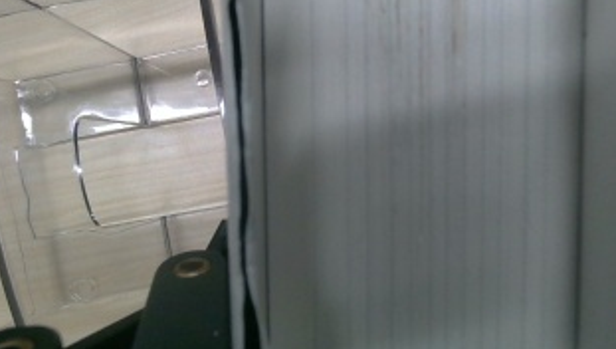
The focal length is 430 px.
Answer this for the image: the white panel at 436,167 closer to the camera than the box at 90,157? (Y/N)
Y
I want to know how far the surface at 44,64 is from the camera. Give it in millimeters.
around 259 millimeters
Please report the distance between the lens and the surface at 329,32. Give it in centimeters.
around 5.8 centimeters
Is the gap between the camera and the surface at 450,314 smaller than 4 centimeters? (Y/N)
N
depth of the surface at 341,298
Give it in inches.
around 2.4 inches
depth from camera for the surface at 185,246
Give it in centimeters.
around 26.4 centimeters
